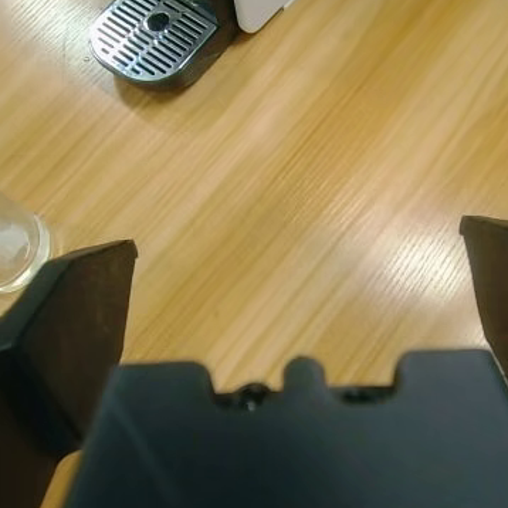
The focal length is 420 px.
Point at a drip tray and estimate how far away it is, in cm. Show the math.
Location: (146, 36)
Endpoints: (115, 73), (176, 0)
Apparent size = sqrt((176 - 115)^2 + (73 - 0)^2) = 95 px
Real size: about 7.6 cm
Distance = focal length * real size / apparent size = 420 * 7.6 / 95 = 33.6 cm
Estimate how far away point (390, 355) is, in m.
0.287
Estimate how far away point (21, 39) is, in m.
0.351
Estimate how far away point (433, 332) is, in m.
0.290
